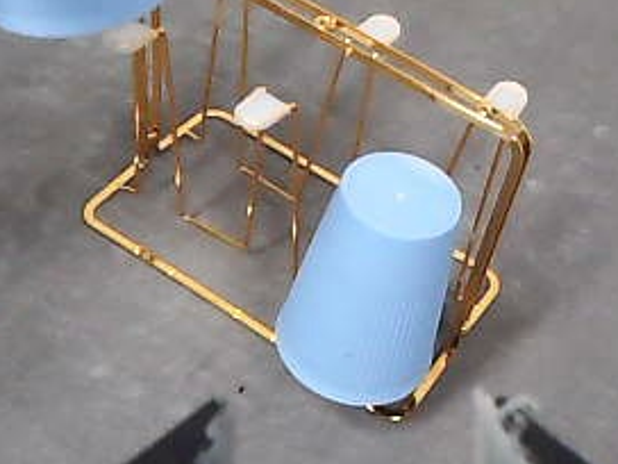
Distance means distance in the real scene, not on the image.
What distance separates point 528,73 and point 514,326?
0.233 meters

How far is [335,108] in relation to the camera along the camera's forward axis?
699mm

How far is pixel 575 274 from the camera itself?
2.065ft

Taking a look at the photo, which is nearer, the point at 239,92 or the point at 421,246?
the point at 421,246

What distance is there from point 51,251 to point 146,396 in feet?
0.363

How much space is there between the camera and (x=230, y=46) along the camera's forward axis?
28.57 inches

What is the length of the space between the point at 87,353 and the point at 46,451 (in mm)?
59

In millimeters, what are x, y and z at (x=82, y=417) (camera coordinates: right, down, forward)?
(-114, 94, 527)

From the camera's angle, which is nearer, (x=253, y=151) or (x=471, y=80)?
(x=253, y=151)

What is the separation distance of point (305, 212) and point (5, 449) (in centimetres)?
22.4

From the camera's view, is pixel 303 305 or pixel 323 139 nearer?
pixel 303 305

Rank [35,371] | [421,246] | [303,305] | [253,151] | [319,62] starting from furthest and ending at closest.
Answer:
[319,62] → [253,151] → [35,371] → [303,305] → [421,246]

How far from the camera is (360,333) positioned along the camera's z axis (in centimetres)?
46.9

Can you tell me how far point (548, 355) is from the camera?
1.928 ft

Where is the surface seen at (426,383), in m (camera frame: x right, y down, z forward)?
(0.065, 0.084, 0.562)

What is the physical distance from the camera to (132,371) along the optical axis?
548mm

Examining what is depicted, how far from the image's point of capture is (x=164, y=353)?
556 millimetres

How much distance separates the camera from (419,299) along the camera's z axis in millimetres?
458

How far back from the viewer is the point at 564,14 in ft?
2.630

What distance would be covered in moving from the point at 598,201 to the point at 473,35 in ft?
0.576

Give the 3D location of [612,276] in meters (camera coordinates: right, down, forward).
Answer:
(0.190, 0.028, 0.633)

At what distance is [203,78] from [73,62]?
85 mm

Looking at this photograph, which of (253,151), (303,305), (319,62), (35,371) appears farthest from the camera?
(319,62)
